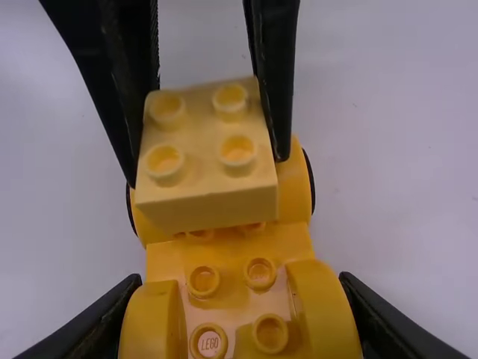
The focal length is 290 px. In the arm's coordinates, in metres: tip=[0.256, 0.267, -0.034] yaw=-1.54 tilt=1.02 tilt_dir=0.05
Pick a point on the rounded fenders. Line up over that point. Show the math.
Rounded fenders: pixel (326, 311)
Going straight down, the gripper lands at: (242, 290)
Gap right in the image ≈ 0.021 m
Gap up in the image ≈ -0.010 m
Image right, in the arm's axes = (cos(yaw), sin(yaw)) = (cos(-1.54), sin(-1.54)) = (0.031, -1.000)
Image up, in the arm's axes = (-sin(yaw), cos(yaw)) = (1.000, 0.031)
Move = gap right × image right + gap up × image up = 0.021 × (0.031, -1.000) + (-0.010) × (1.000, 0.031) = (-0.009, -0.021) m
Goal = tip + move = (0.256, 0.267) + (-0.009, -0.021) = (0.247, 0.246) m
Length of the move = √((-0.009)² + (-0.021)²) = 0.023 m
Lined up already (within 0.02 m)? 0.023 ≥ 0.02, so no
